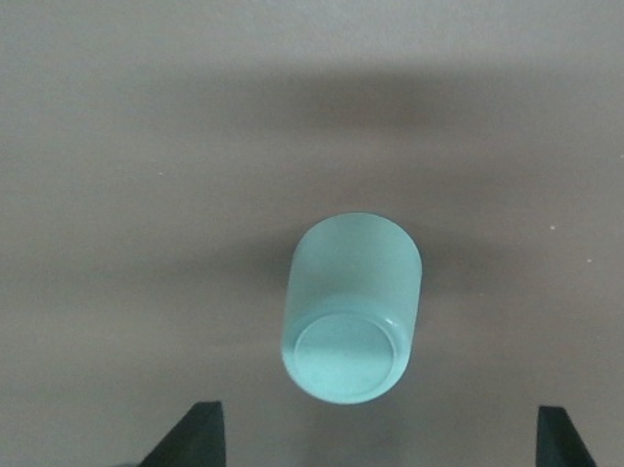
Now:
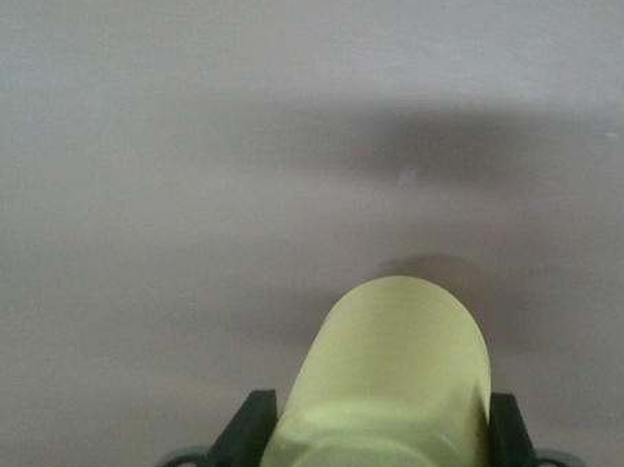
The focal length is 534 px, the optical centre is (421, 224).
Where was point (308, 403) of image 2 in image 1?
moved
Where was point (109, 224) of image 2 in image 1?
out of view
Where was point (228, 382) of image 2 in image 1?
[128, 28]
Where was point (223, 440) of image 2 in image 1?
on the gripper
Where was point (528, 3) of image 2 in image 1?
out of view
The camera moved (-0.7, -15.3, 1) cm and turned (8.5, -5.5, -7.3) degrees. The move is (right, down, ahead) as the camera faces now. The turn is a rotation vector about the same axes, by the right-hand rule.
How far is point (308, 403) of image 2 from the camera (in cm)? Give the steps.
Same point in image 1: it moved, so can't triangulate
Estimated depth: about 12.7 cm
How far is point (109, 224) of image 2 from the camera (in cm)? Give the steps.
Same point in image 1: out of view, so can't triangulate
Estimated depth: about 25.8 cm
